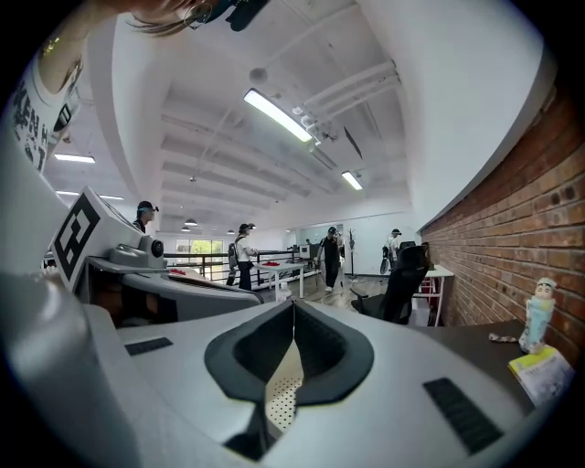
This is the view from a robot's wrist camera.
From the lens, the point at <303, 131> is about 187 cm away.
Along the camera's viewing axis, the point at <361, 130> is 216 cm out.
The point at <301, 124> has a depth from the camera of 177 cm.
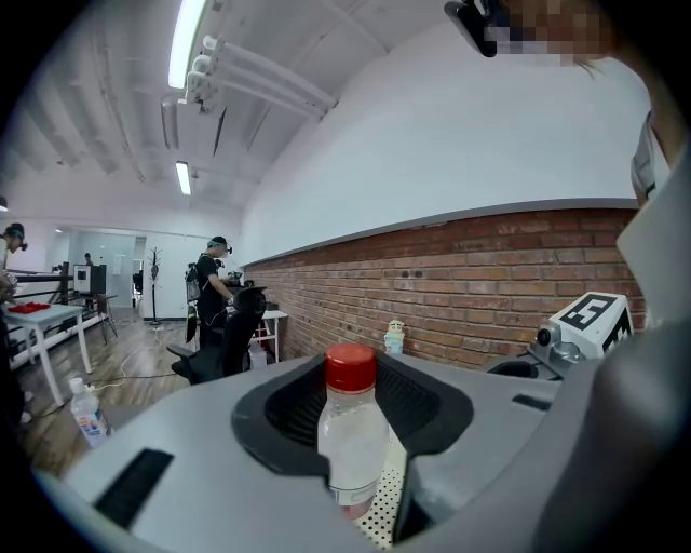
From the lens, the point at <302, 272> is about 157 cm away.
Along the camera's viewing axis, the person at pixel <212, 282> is 141 cm out.
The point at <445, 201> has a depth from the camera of 56 cm.
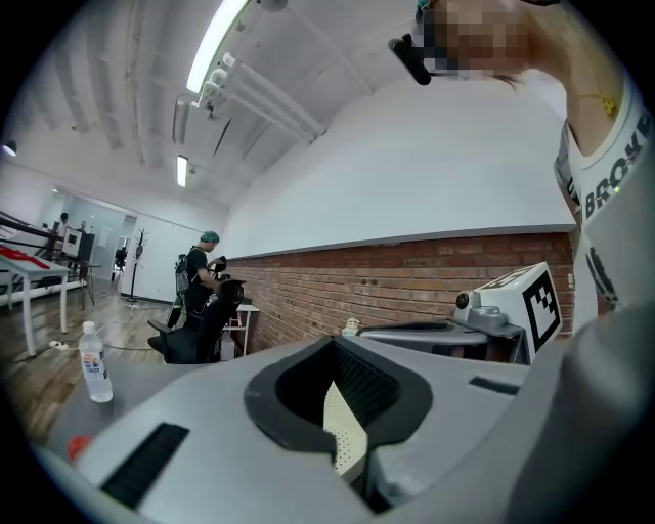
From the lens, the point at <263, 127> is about 176 cm away.
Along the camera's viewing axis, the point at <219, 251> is 391 cm out.
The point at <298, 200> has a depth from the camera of 148 cm.
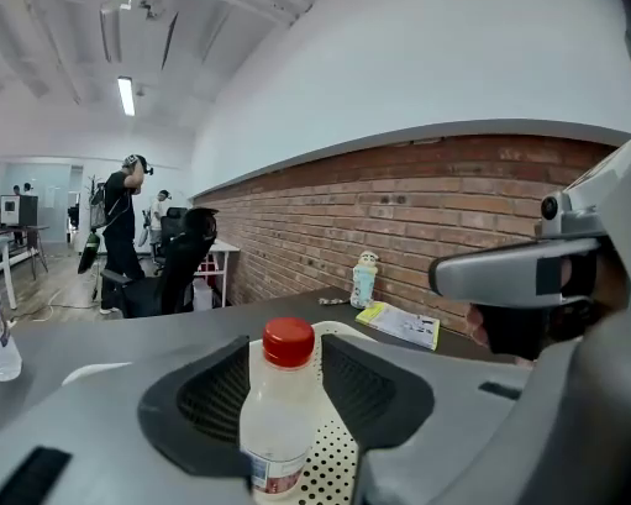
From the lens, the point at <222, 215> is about 213 cm away.
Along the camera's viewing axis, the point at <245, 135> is 144 cm out.
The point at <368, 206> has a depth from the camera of 83 cm.
